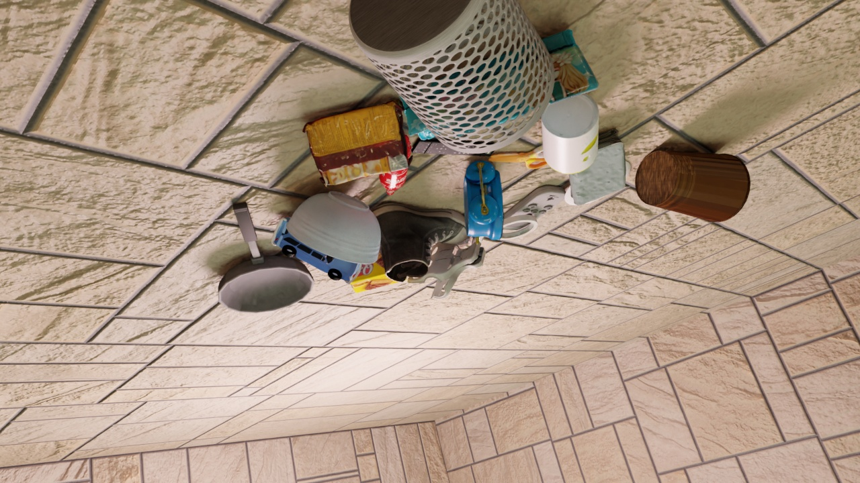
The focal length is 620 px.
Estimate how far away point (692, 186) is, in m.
1.080
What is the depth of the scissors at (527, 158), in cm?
101.0
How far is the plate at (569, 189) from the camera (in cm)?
116.4
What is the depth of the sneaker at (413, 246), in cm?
111.3
